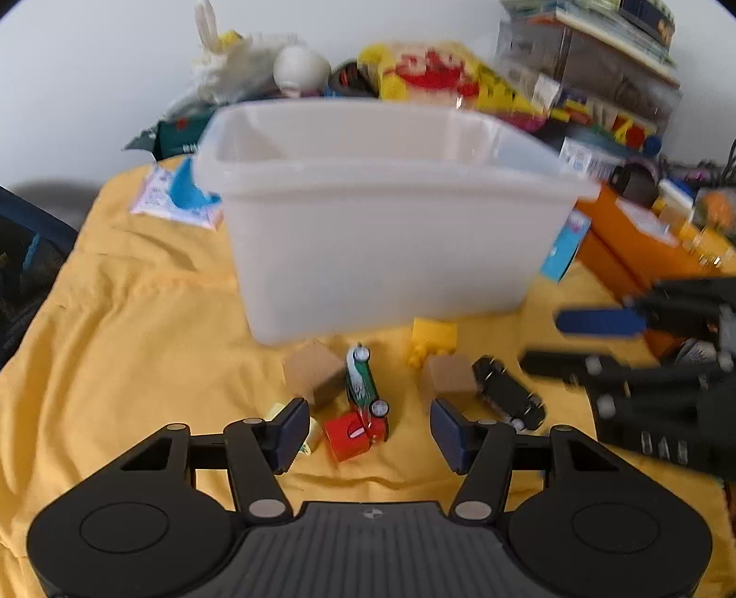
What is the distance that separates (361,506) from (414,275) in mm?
188

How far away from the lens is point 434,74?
403 mm

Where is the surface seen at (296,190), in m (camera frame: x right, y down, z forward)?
(-0.035, -0.054, 0.164)

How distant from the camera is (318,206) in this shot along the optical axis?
17.6 centimetres

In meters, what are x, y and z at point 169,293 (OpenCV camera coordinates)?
(-0.169, -0.007, 0.264)

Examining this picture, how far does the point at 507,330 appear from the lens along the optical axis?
0.932ft

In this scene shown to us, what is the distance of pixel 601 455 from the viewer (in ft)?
0.22

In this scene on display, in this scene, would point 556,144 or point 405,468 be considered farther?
point 556,144

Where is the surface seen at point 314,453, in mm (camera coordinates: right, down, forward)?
(-32, 92, 191)

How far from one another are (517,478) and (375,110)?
323 mm

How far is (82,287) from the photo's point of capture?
0.771 ft

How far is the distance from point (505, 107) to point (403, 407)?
1.477ft

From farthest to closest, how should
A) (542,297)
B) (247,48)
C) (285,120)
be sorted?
(247,48) > (542,297) > (285,120)

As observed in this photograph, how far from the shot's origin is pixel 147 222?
321 millimetres

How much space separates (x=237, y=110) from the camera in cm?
25.3

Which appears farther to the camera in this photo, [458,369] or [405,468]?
[458,369]

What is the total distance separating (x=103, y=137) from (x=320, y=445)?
31.23 inches

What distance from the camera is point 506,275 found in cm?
26.6

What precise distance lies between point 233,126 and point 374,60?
0.37 meters

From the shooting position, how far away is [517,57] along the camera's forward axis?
477mm

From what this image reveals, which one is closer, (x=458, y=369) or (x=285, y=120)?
(x=458, y=369)

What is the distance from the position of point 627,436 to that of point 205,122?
573 mm

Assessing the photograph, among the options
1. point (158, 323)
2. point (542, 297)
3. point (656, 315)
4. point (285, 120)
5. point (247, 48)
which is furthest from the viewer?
point (247, 48)
